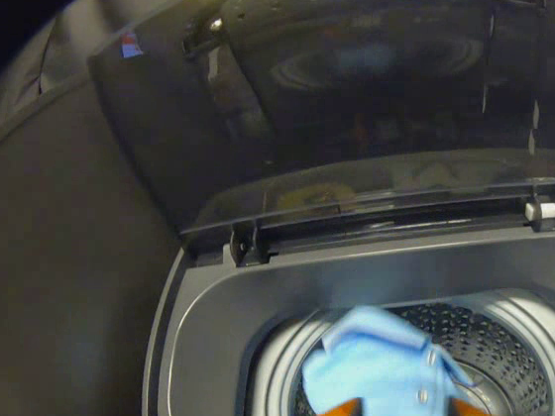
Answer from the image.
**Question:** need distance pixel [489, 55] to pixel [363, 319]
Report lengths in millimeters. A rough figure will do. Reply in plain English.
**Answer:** approx 216 millimetres

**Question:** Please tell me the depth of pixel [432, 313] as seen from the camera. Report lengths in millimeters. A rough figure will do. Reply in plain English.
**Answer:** Roughly 215 millimetres from the viewpoint.

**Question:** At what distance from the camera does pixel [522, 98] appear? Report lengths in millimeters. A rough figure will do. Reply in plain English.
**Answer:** Approximately 141 millimetres.

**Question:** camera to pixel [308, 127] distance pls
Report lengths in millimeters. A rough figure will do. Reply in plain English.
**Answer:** About 198 millimetres from the camera.

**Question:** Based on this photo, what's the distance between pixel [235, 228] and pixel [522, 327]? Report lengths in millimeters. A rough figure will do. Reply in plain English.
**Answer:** About 238 millimetres.

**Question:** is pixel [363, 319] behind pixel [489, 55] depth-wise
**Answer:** yep

